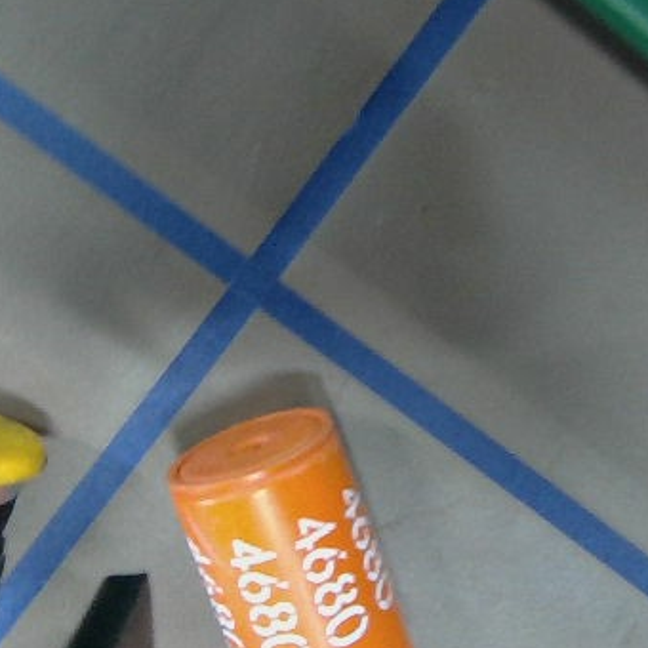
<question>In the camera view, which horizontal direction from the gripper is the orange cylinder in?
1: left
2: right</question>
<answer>1</answer>
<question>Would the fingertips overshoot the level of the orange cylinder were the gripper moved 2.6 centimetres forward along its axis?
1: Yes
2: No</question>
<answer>2</answer>
